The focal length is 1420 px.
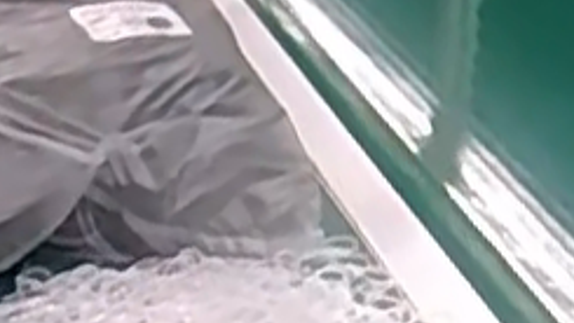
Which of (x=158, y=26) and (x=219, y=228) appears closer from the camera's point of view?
(x=219, y=228)

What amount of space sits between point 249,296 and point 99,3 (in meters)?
0.279

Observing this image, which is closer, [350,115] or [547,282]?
[547,282]

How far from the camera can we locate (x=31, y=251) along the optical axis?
779 millimetres

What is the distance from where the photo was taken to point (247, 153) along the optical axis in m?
0.825

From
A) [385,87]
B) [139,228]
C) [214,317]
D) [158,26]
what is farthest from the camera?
[385,87]

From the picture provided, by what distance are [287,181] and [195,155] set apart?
5.5 cm

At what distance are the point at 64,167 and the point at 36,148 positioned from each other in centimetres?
1.9

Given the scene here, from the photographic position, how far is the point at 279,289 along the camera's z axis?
75.4 centimetres

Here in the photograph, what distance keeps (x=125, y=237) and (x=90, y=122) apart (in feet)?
0.227

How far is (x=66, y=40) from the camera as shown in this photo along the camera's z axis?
86.3 cm

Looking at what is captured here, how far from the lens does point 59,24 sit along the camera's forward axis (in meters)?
0.893

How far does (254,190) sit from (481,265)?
13.3 cm

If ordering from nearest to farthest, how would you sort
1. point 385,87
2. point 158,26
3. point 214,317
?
point 214,317 < point 158,26 < point 385,87

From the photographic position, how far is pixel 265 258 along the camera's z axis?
0.784 metres

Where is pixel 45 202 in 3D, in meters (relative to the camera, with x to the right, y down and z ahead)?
(-0.132, 0.022, 0.769)

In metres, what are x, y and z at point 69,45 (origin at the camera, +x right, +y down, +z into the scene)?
(-0.133, -0.071, 0.859)

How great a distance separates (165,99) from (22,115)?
92 mm

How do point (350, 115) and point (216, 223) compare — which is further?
point (350, 115)

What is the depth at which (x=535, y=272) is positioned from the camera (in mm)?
810

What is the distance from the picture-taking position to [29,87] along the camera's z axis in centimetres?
81.6

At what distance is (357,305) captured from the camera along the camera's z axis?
2.472ft

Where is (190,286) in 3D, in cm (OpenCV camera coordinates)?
(-5.1, 6.6, 75.2)
